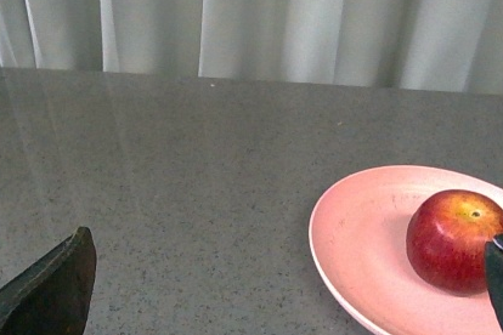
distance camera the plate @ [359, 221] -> 45.7 cm
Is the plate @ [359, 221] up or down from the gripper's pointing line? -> Down
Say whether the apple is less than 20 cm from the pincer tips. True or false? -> False
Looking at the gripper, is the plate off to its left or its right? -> Right
